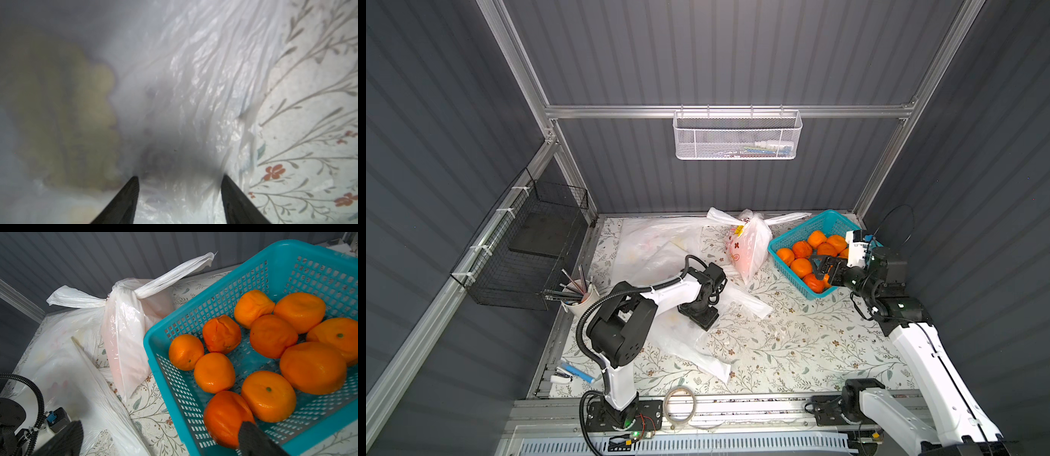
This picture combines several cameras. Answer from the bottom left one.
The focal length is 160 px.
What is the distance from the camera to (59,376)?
0.49m

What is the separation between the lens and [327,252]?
0.947 feet

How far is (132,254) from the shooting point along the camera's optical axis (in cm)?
49.4

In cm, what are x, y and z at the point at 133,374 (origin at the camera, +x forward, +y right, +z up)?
(35.0, -10.3, -6.4)

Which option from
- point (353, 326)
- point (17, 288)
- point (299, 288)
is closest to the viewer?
point (353, 326)

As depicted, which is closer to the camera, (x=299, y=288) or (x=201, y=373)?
(x=201, y=373)

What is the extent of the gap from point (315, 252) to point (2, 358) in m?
1.06

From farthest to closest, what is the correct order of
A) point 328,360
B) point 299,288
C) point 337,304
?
1. point 299,288
2. point 337,304
3. point 328,360

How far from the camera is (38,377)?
1.690 ft

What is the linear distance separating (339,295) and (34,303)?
106.4cm

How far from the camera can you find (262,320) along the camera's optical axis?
12.10 inches

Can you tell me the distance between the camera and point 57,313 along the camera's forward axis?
73.5 cm

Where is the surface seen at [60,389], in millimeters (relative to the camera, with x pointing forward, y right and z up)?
(461, -364, -130)

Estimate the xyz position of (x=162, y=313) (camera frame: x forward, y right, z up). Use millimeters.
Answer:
(390, -44, 69)

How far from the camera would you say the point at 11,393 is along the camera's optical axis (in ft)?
1.72

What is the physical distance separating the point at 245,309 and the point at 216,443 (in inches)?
9.08

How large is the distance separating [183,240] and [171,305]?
7.10 inches

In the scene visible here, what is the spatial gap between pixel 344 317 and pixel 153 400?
38.0 cm

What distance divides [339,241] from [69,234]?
732 mm

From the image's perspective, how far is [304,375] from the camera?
0.25 meters

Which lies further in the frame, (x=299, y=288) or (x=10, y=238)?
(x=10, y=238)

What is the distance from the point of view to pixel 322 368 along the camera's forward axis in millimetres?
242

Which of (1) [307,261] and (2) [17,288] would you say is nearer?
(1) [307,261]
